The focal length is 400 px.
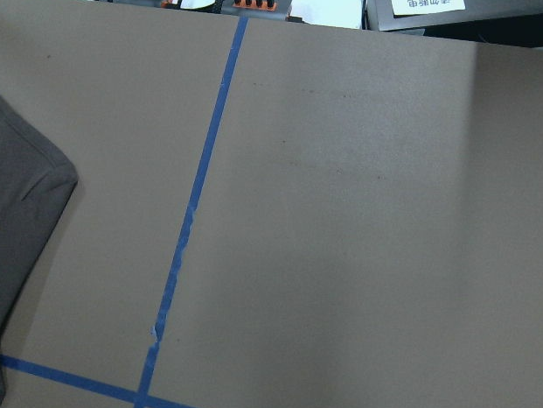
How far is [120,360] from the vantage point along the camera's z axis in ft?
1.236

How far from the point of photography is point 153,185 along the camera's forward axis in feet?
1.359

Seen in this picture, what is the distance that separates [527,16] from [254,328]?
17.87 inches

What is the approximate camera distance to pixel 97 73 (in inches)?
17.86

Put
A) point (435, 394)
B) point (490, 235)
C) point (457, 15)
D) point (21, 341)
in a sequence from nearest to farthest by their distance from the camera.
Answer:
1. point (435, 394)
2. point (490, 235)
3. point (21, 341)
4. point (457, 15)

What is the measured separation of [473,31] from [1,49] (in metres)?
0.556

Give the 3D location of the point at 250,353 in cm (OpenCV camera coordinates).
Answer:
(-1.9, 13.4, 36.4)

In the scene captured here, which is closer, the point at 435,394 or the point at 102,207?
the point at 435,394

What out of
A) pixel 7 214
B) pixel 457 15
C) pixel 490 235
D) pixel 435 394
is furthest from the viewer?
pixel 457 15

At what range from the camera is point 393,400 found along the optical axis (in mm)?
342

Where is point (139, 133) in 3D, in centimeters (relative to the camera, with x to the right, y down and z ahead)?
(-14.0, -7.5, 43.0)

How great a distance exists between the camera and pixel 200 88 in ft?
1.422

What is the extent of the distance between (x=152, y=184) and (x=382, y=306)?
0.253 meters

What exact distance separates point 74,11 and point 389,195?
16.51 inches

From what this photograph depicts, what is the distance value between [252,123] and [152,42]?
0.155 metres

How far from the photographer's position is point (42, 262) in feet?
1.345

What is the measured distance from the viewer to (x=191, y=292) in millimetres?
384

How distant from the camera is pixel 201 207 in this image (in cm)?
40.2

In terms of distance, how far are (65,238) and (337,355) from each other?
29.1 centimetres

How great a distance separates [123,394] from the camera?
0.369m

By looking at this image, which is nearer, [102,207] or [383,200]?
[383,200]

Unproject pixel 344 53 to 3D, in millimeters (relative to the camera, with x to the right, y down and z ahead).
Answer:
(76, -158, 424)

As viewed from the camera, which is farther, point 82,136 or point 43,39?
point 43,39
